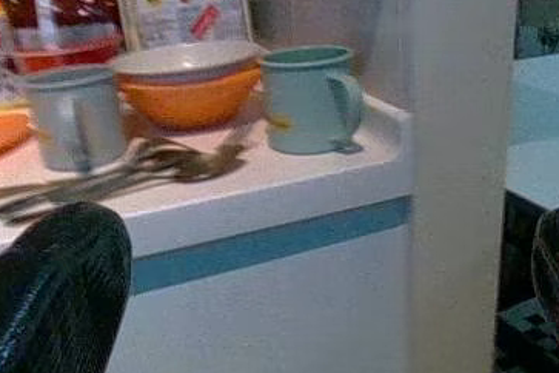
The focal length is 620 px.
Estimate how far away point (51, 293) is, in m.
0.07
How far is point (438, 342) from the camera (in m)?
0.59
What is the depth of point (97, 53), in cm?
69.6
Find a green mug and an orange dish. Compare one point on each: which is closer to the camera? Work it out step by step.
Green mug: at (313, 100), depth ~ 52.5 cm
Orange dish: at (197, 105), depth ~ 59.5 cm
Compare the depths: 52.5 < 59.5
Closer: green mug
